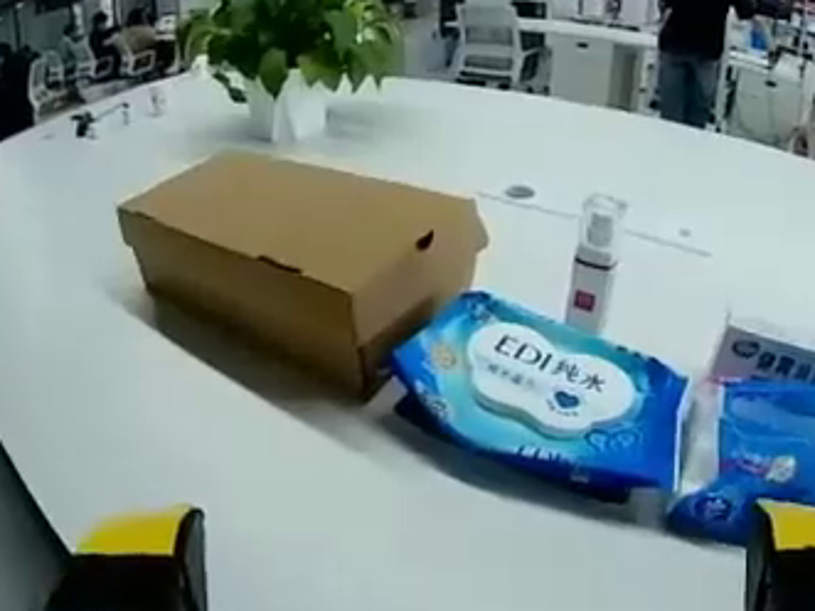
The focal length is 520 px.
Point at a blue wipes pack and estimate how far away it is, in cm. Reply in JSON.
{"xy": [523, 388], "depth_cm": 30.6}
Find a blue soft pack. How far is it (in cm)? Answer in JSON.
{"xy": [796, 442], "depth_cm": 23.8}
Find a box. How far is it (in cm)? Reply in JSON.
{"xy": [326, 264], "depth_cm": 31.3}
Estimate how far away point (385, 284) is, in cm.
32.0
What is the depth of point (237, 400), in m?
0.333
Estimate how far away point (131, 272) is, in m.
0.470
